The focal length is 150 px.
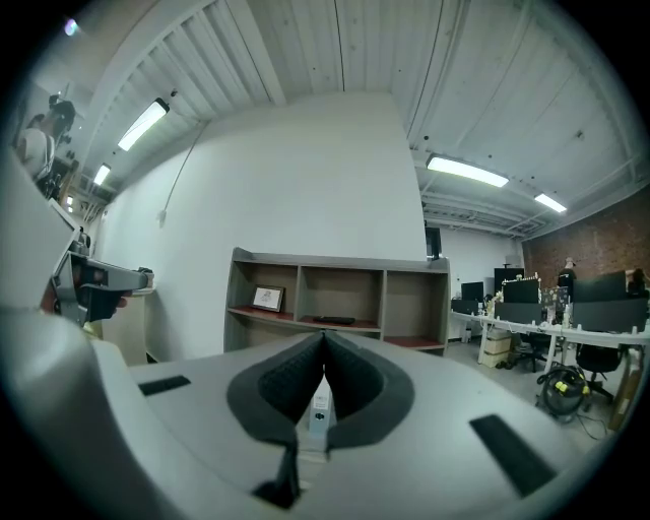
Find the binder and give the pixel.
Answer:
[318,406]

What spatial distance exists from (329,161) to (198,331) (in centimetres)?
125.0

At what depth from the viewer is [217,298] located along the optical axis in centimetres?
72.1

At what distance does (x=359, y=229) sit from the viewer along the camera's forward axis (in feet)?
2.284

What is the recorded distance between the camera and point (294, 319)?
20.28 inches

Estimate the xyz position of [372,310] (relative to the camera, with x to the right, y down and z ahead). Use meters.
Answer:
(0.198, 0.221, 0.608)

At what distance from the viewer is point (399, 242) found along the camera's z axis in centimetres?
66.2

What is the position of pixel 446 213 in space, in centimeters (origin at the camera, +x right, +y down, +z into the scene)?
(267.4, -96.6, 279.6)

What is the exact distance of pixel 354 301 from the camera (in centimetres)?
62.5

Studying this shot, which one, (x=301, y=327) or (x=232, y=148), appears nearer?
(x=301, y=327)

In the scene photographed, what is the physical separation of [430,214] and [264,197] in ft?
11.282

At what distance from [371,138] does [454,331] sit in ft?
13.260

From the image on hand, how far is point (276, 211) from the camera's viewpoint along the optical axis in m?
0.768

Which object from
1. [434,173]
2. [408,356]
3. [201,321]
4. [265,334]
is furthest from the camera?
[434,173]

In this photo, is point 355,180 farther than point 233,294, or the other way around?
point 355,180

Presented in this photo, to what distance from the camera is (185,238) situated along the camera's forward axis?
0.835 metres

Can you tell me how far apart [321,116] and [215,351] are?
1688 mm

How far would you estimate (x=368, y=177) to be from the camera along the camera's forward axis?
2.445ft
